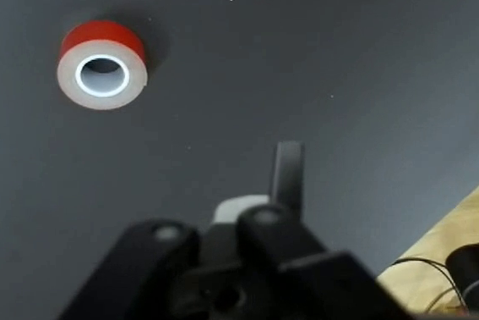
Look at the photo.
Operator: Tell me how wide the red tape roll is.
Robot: about 1.9 inches
